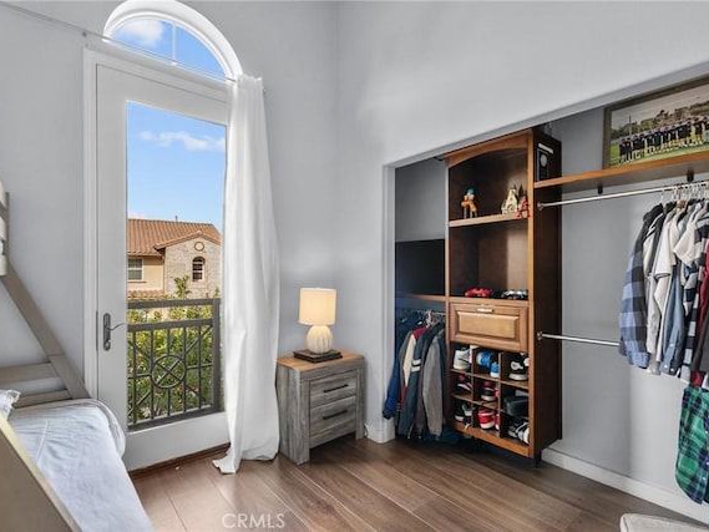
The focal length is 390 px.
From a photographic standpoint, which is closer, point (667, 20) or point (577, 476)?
point (667, 20)

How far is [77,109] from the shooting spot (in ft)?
6.83

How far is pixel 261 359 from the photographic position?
8.30 ft

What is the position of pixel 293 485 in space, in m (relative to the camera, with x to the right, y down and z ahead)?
(-0.35, 1.26, 2.22)

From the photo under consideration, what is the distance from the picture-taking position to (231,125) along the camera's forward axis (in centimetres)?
255

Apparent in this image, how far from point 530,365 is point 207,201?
2.33 metres

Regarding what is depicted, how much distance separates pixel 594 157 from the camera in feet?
8.00

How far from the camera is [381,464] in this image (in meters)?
2.50

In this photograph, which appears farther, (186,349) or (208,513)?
(186,349)

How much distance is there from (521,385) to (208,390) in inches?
80.0

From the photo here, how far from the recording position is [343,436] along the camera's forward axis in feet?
9.40

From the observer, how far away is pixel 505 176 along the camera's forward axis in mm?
2933

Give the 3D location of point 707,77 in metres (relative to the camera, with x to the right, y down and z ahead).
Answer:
(1.77, -0.94, 1.99)

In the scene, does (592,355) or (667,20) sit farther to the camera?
(592,355)

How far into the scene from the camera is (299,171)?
3.03 metres

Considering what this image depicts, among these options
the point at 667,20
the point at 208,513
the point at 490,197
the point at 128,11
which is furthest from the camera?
the point at 490,197

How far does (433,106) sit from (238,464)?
8.51 ft

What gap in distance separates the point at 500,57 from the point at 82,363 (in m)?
2.88

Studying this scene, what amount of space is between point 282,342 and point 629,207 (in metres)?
2.41

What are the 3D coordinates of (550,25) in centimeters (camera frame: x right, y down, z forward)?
(100, -123, 200)

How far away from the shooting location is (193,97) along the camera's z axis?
8.28 ft

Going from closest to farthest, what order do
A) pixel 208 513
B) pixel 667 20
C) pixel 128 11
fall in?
pixel 667 20 → pixel 208 513 → pixel 128 11

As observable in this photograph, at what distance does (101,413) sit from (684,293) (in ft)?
9.06
